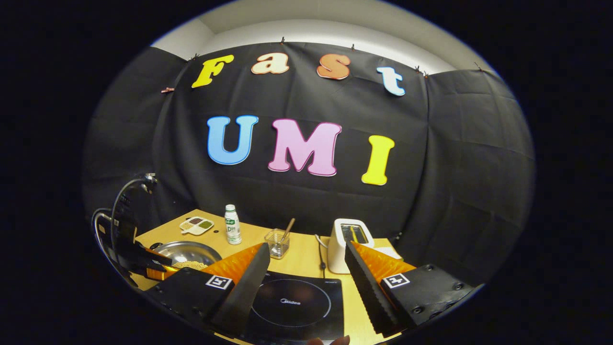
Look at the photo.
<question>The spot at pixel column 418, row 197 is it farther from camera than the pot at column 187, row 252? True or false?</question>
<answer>True.</answer>
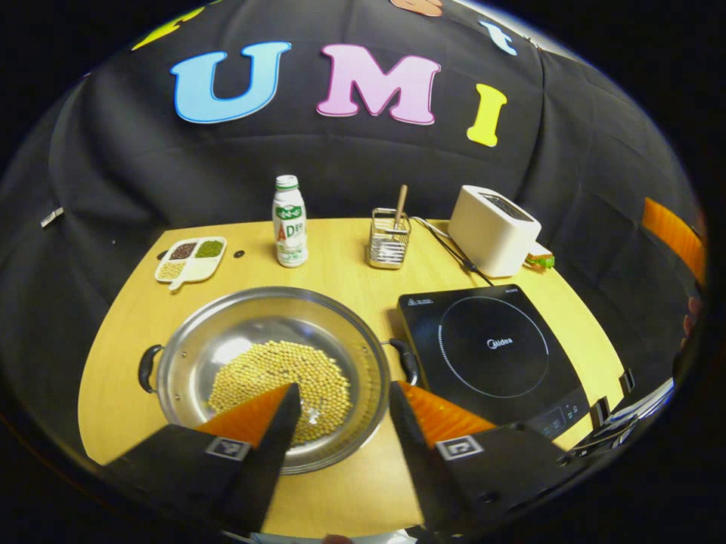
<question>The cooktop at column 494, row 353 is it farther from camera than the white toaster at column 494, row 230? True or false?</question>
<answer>False.</answer>
